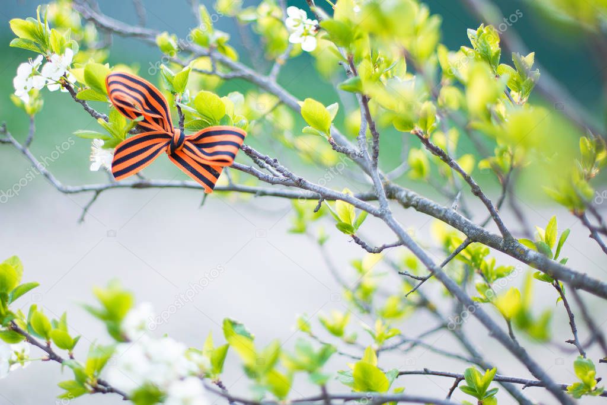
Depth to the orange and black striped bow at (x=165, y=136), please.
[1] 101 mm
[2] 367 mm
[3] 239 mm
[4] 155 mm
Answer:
2
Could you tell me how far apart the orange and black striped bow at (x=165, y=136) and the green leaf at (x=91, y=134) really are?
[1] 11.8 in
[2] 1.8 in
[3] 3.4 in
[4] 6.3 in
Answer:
2
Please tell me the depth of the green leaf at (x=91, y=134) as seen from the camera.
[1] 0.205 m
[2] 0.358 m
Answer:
2
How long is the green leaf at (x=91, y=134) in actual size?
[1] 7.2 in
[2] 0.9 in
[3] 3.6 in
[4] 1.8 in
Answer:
2
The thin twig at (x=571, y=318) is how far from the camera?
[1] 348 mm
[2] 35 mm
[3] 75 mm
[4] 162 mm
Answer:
1
